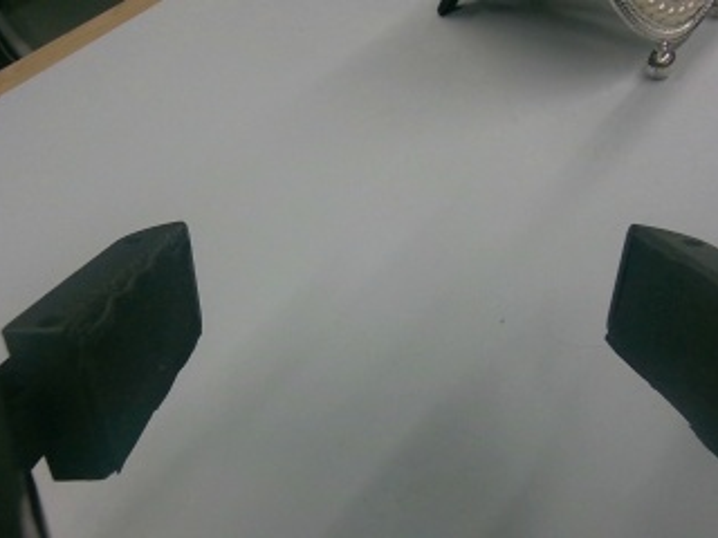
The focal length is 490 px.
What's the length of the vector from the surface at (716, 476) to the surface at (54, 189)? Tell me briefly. roughly 11.4 in
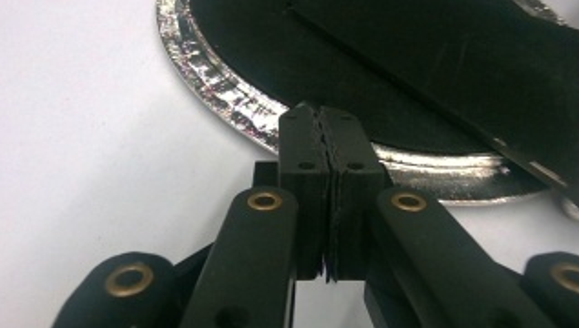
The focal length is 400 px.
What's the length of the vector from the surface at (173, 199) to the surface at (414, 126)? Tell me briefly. roughly 3.1 in
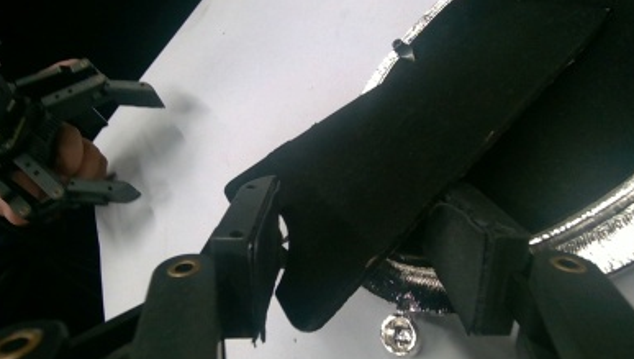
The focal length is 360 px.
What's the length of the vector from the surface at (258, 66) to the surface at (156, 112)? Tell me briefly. roughly 5.8 in
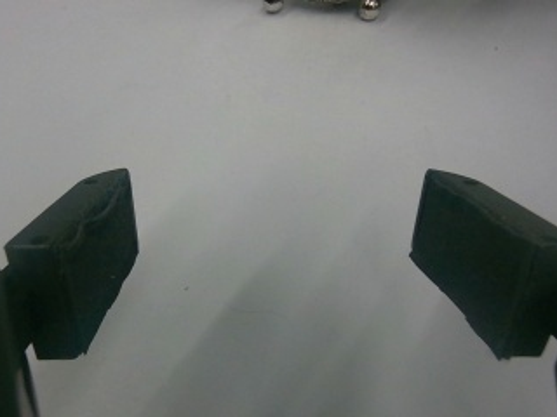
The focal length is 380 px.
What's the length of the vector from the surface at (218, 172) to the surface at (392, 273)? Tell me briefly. roughly 3.2 in
